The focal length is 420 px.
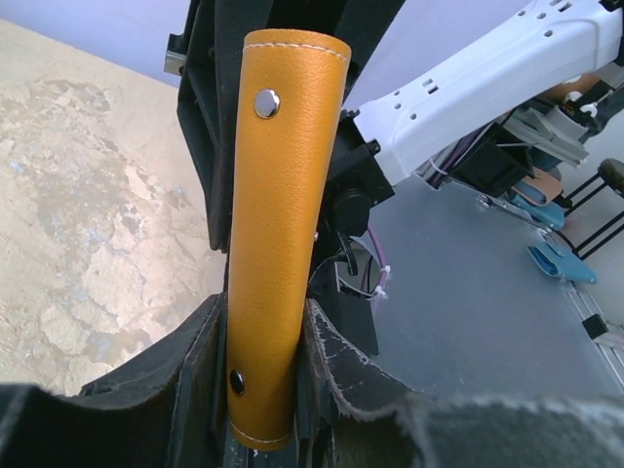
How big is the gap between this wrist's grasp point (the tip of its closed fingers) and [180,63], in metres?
0.122

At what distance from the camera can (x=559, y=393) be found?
0.510 meters

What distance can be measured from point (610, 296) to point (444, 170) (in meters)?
2.175

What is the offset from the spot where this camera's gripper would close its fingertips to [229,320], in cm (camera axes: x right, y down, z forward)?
(-0.5, -0.2, -3.6)

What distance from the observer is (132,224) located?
0.385 metres

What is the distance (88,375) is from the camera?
0.281m

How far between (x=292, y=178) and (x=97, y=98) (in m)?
0.483

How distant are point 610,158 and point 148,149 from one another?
2.371 m

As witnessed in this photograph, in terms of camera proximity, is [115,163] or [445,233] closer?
[115,163]

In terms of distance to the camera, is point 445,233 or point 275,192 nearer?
point 275,192

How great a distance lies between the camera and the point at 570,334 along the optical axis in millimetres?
615

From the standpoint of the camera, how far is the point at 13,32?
49.1 cm

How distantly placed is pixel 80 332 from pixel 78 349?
13mm

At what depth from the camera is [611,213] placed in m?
2.335

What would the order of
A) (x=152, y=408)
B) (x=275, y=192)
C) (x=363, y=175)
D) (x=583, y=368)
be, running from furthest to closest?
(x=583, y=368) → (x=363, y=175) → (x=275, y=192) → (x=152, y=408)

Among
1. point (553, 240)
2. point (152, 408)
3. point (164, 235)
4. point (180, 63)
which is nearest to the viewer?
point (152, 408)

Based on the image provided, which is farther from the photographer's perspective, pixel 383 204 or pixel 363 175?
pixel 383 204

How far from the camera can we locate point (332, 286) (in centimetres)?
44.1

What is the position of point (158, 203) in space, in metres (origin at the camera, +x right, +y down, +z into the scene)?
(-0.157, -0.031, 0.419)

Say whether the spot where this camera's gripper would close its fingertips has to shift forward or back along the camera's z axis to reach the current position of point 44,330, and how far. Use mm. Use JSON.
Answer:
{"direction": "forward", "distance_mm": 139}

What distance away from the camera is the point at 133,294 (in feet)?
1.108

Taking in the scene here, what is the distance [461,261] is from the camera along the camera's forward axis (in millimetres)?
609

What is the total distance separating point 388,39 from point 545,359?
1.566 ft

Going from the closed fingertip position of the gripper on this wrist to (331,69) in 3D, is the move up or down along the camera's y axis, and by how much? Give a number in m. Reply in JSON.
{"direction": "up", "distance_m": 0.062}

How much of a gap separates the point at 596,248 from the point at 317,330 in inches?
108.09

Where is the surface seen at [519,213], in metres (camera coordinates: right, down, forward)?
(0.391, -0.040, 0.820)

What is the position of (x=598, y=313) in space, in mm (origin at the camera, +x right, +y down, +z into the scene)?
(459, 128, 701)
